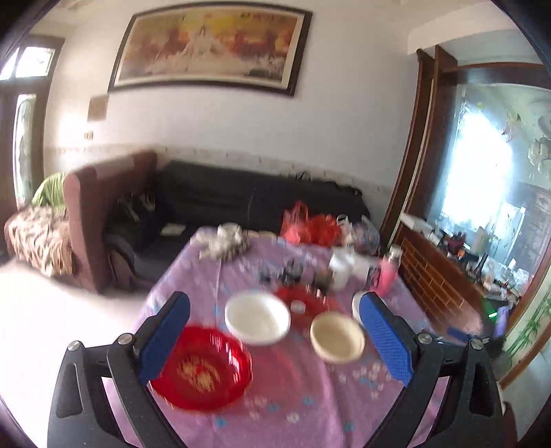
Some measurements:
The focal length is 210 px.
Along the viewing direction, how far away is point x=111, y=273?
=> Estimated at 1233 millimetres.
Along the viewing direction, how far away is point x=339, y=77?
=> Estimated at 1493 millimetres.
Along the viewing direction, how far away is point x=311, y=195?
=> Estimated at 1699 millimetres.
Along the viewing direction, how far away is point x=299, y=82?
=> Estimated at 1516 millimetres.
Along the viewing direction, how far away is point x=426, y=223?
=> Estimated at 1359 millimetres.
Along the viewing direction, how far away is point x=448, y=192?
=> Estimated at 1374 millimetres.
